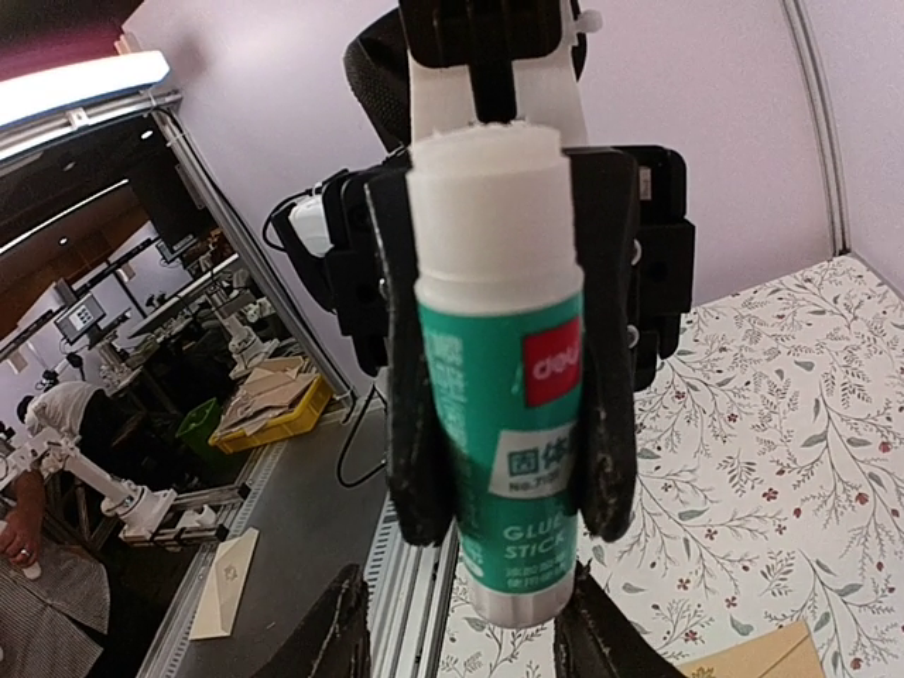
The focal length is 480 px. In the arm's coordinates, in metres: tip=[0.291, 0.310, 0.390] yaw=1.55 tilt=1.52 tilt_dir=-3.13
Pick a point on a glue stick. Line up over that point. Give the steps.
Glue stick: at (500, 281)
Spot straight below the gripper: below the image
Error right in the image ≈ 0.034 m
Error up in the image ≈ -0.012 m (measured parallel to the ground, though from here the point appears above the landing spot)
Image right, in the arm's axes = (cos(yaw), sin(yaw)) = (cos(1.55), sin(1.55)) = (0.021, 1.000)
Image up, in the arm's axes = (-sin(yaw), cos(yaw)) = (-1.000, 0.021)
Move = error right · image right + error up · image up = 0.034 · (0.021, 1.000) + (-0.012) · (-1.000, 0.021) = (0.013, 0.034) m
Target = tip + move = (0.291, 0.310) + (0.013, 0.034) = (0.304, 0.344) m
Distance to move = √(0.013² + 0.034²) = 0.036 m
Lined up already (within 0.02 m)? 0.036 ≥ 0.02, so no
